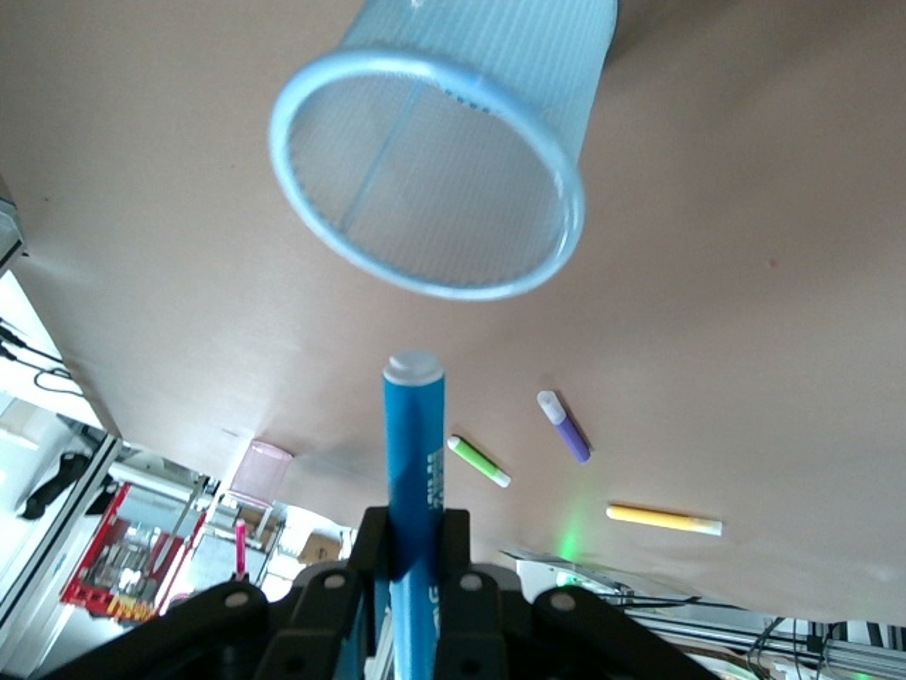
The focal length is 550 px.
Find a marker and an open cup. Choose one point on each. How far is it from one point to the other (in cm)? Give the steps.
Marker: at (415, 454), depth ≈ 13.5 cm
Open cup: at (438, 170), depth ≈ 19.2 cm
Offset in the image plane ≈ 8.8 cm
Depth offset = 19.2 - 13.5 = 5.7 cm
Straight-line distance = √(offset in the image plane² + depth offset²) = √(8.8² + 5.7²) = 10.5 cm
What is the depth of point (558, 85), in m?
0.138
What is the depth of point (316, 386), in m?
0.618
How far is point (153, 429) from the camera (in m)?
1.164
